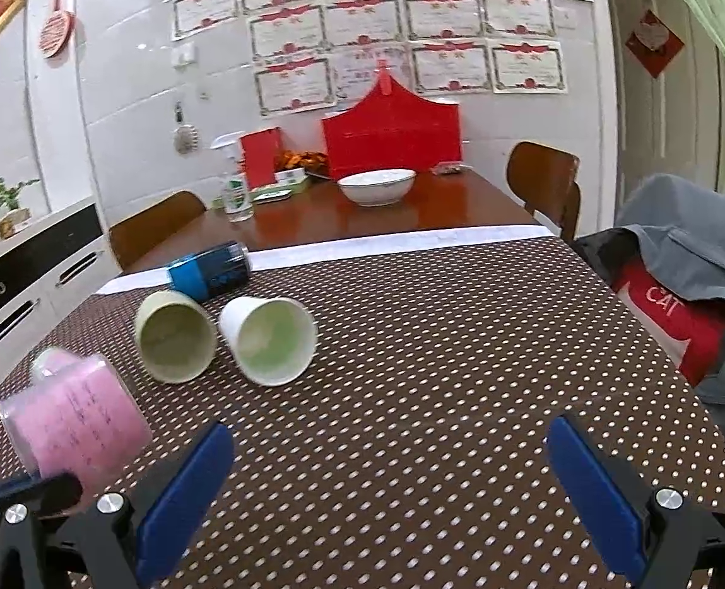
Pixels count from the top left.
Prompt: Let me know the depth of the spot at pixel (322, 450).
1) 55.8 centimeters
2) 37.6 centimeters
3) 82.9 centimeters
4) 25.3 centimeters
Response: 4) 25.3 centimeters

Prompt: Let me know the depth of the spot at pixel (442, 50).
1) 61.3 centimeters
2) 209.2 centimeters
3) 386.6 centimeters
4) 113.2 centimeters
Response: 4) 113.2 centimeters

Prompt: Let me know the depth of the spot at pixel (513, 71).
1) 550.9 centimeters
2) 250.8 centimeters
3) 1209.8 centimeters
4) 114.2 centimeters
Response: 4) 114.2 centimeters

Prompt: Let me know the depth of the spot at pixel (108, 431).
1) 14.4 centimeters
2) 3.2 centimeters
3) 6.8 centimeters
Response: 1) 14.4 centimeters

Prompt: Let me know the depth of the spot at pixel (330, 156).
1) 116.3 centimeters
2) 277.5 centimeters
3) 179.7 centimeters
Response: 1) 116.3 centimeters

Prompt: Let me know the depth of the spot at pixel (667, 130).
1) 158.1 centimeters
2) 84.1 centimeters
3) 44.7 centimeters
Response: 1) 158.1 centimeters

